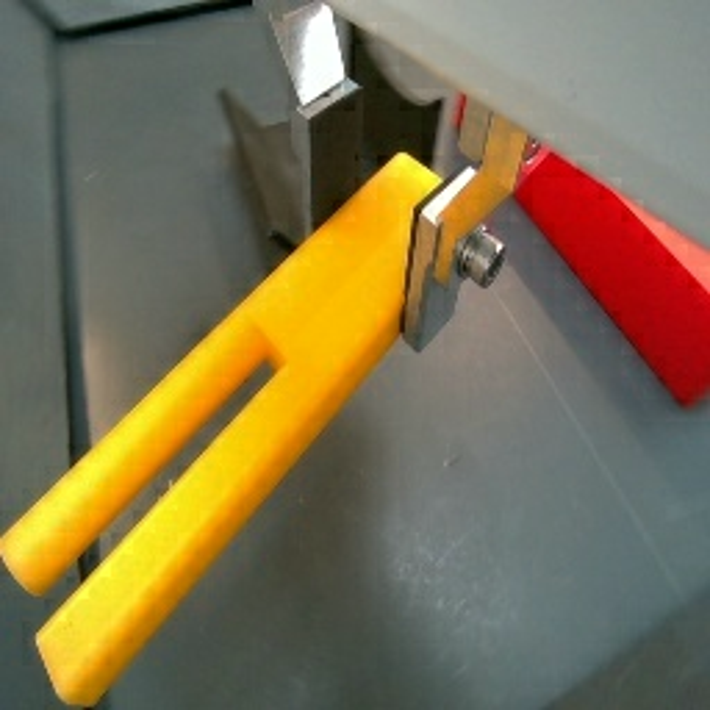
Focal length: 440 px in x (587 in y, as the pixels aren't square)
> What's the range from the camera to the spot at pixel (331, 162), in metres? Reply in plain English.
I'd say 0.137 m.
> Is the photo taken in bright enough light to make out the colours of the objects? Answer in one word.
Yes
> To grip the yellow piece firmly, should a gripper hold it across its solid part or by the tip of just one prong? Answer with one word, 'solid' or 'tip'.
Solid
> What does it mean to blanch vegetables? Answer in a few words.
Boil briefly, then cool quickly
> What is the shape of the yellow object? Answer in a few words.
Two-pronged, like a fork
